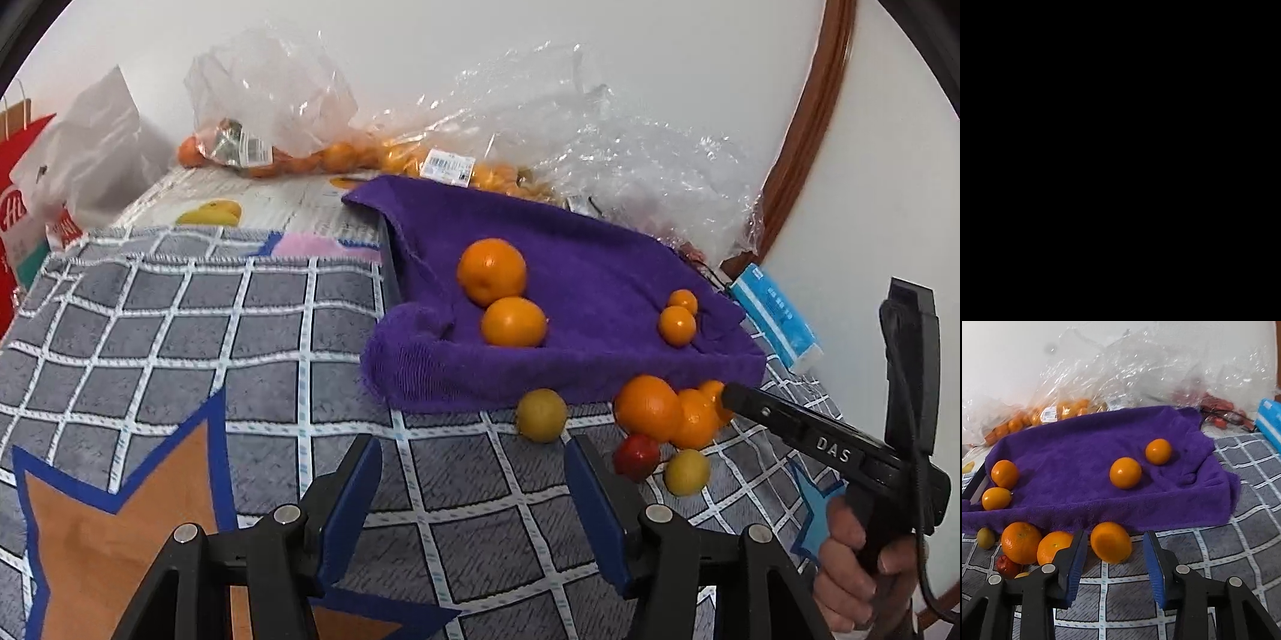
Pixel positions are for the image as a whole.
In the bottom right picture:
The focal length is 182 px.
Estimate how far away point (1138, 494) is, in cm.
18.9
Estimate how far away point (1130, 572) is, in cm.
13.5
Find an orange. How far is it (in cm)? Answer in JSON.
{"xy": [1111, 541], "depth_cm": 13.4}
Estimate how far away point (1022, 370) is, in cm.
37.5
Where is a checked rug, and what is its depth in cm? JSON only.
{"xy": [1258, 553], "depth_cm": 11.4}
